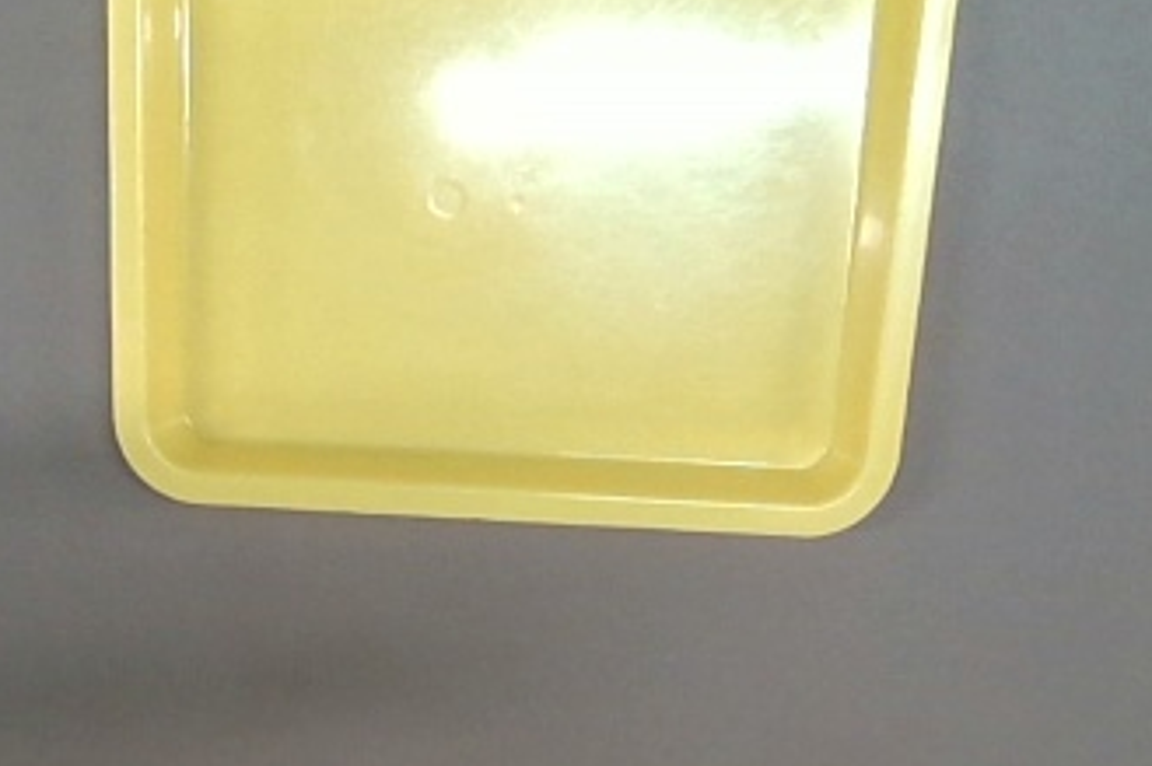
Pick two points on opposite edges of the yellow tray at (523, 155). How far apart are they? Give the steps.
Real span ≈ 32.8 cm
Edges: (115, 162), (929, 204)
Apparent span = √((929 − 115)² + (204 − 162)²) = 815 px
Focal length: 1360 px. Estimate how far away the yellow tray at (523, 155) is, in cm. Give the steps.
Depth = focal length × real span / apparent span = 1360 × 32.8 / 815 = 54.7 cm
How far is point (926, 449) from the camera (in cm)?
58.6
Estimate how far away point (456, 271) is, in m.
0.578
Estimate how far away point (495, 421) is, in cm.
59.4
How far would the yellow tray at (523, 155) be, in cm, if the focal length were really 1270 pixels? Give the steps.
Depth = focal length × real span / apparent span = 1270 × 32.8 / 815 = 51.1 cm
